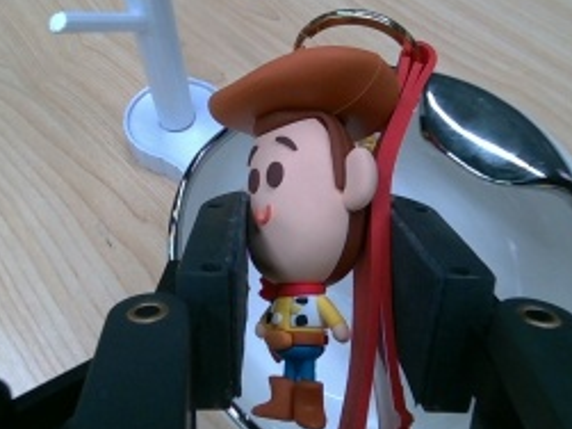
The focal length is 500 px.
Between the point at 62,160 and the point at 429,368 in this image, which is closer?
the point at 429,368

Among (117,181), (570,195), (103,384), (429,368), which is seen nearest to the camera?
(103,384)

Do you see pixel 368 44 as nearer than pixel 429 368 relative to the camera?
No

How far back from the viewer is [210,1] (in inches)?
13.55

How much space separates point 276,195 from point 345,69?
0.03m

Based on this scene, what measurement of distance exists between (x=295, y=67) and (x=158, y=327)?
54mm

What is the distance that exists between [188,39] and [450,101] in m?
0.23

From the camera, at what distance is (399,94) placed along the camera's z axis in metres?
0.10

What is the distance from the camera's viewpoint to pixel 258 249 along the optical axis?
0.10 metres

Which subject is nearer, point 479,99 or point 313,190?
point 313,190

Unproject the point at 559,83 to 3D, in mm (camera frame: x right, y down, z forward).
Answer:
(164, -79, 302)

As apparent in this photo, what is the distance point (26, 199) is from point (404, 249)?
240 millimetres

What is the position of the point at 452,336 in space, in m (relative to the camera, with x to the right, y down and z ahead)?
(0.025, 0.018, 0.075)

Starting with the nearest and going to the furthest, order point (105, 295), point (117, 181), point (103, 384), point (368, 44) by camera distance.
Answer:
point (103, 384) → point (105, 295) → point (117, 181) → point (368, 44)

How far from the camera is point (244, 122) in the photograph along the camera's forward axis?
0.11 metres

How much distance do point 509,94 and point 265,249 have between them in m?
0.26

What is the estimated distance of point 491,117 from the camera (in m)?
0.13

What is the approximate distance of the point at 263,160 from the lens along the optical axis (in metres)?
0.10

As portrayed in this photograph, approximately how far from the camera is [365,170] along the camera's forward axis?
0.09 m

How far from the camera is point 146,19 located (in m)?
0.21

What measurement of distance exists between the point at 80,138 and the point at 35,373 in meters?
0.13

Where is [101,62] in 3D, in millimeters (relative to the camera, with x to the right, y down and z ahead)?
(-119, -97, 315)

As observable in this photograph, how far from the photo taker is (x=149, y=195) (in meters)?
0.26
